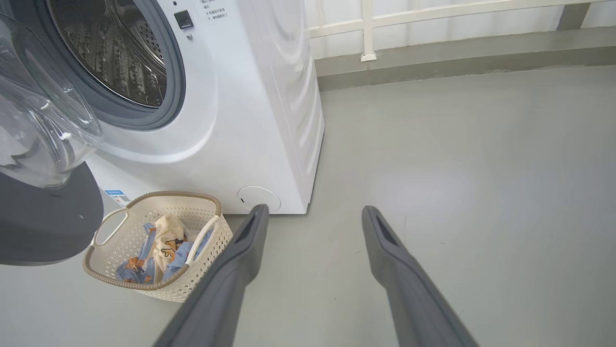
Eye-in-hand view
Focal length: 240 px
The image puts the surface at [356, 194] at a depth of 0.603 metres.
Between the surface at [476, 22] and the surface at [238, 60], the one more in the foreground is the surface at [238, 60].
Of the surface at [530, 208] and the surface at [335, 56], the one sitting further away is the surface at [335, 56].
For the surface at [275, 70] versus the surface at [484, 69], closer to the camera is the surface at [275, 70].
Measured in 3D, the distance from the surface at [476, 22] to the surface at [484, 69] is 0.277 metres.
